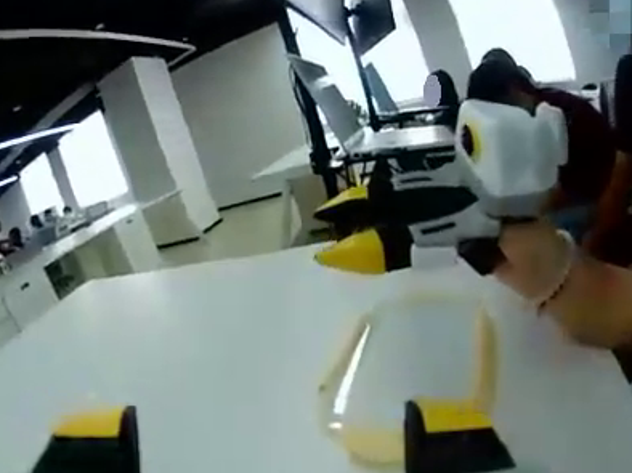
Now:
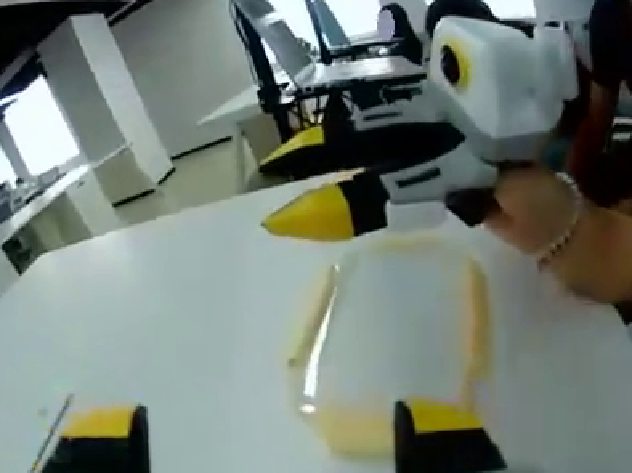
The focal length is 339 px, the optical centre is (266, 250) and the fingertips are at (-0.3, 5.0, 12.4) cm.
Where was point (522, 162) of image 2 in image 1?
[522, 218]
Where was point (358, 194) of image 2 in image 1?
[390, 239]
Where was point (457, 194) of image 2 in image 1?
[468, 242]
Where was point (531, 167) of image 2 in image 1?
[533, 223]
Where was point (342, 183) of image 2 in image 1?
[378, 229]
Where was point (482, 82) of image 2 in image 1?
[489, 153]
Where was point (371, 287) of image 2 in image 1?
[397, 331]
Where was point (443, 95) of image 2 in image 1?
[463, 164]
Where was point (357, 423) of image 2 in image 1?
[378, 439]
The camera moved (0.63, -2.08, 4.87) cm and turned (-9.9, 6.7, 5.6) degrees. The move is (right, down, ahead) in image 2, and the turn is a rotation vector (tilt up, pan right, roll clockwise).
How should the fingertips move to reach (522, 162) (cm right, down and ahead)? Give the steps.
Same point in image 1: (522, 218)
Lens distortion: too large to triangulate
Depth by eye ≈ 14.8 cm
Right of the camera ≈ 14.7 cm
Down from the camera ≈ -5.0 cm
Offset = (right, down, depth) - fingertips = (14.7, -5.0, 14.8) - (-0.3, 5.0, 12.4) = (15.0, -10.0, 2.4) cm
Would the fingertips close on that exact spot? no
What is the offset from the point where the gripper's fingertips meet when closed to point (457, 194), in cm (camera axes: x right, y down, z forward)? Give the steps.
Same point in image 1: (468, 242)
Lens distortion: too large to triangulate
Depth by eye ≈ 16.1 cm
Right of the camera ≈ 10.4 cm
Down from the camera ≈ -3.0 cm
Offset = (right, down, depth) - fingertips = (10.4, -3.0, 16.1) - (-0.3, 5.0, 12.4) = (10.7, -8.0, 3.7) cm
Would the fingertips close on that exact spot? no
